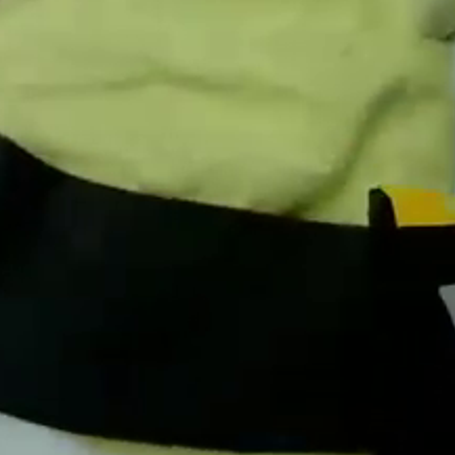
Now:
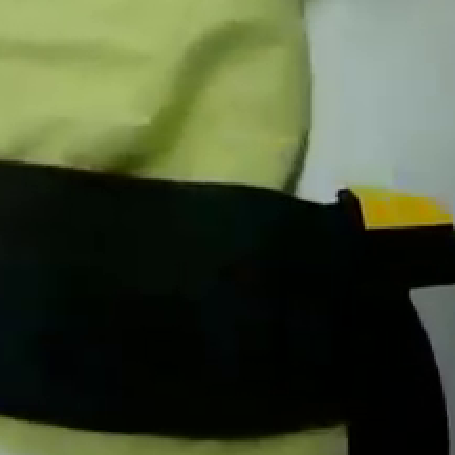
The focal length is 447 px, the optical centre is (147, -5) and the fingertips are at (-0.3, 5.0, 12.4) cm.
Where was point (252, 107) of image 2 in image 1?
[417, 160]
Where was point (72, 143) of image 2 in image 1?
[251, 186]
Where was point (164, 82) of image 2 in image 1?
[344, 131]
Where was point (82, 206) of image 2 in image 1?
[248, 245]
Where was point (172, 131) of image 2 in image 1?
[341, 177]
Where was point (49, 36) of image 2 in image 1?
[208, 66]
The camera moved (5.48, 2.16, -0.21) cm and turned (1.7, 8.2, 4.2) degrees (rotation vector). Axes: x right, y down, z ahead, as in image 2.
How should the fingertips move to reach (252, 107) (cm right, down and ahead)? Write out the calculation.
In image 1: (417, 160)
Lens distortion: too large to triangulate
Estimated depth ≈ 17.2 cm
Right of the camera ≈ 4.2 cm
Down from the camera ≈ 4.5 cm
Offset = (right, down, depth) - fingertips = (4.2, 4.5, 17.2) - (-0.3, 5.0, 12.4) = (4.5, -0.5, 4.8) cm
Between the fingers? no
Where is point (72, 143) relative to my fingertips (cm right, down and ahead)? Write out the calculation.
In image 1: (251, 186)
Lens distortion: too large to triangulate
Estimated depth ≈ 17.8 cm
Right of the camera ≈ -3.1 cm
Down from the camera ≈ 6.2 cm
Offset = (right, down, depth) - fingertips = (-3.1, 6.2, 17.8) - (-0.3, 5.0, 12.4) = (-2.8, 1.2, 5.4) cm
Between the fingers? no
